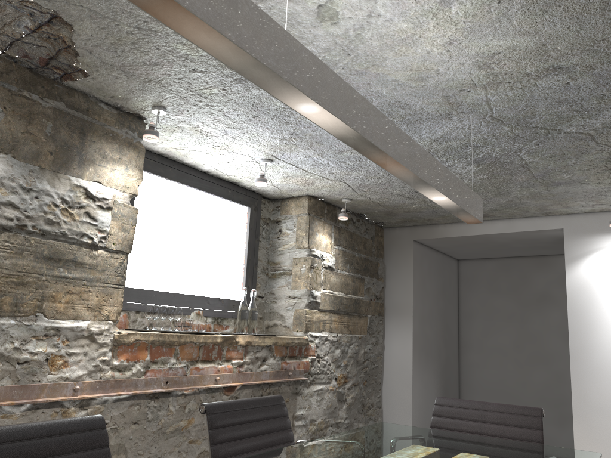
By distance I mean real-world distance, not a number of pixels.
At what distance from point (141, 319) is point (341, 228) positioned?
6.28 ft

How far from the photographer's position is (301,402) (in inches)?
148

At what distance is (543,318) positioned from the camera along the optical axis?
5515mm

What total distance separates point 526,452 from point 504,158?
171 cm

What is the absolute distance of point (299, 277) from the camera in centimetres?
401

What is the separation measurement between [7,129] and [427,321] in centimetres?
408

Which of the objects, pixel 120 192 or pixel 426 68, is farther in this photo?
pixel 120 192

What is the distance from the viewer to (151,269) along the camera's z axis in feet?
10.5

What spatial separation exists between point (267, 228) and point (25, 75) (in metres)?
2.24

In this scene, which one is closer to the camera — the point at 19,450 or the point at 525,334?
the point at 19,450

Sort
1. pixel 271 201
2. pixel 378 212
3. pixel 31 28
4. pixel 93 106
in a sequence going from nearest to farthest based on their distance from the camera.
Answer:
pixel 31 28, pixel 93 106, pixel 271 201, pixel 378 212

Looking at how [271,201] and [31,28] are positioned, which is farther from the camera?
[271,201]

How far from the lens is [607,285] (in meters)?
4.07

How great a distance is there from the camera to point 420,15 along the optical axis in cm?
175

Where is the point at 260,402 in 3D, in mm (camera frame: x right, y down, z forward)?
(-182, 703, 2138)

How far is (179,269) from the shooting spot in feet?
11.2

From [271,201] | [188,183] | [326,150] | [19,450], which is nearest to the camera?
[19,450]

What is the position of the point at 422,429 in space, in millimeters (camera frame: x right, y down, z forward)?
(516, 885, 2339)

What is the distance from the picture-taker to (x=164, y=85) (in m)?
2.35

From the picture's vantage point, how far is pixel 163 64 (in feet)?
7.09

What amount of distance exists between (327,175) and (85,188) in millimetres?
1628

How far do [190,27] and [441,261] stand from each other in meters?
5.03

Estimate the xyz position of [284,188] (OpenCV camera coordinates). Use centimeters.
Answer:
(-16, -30, 392)
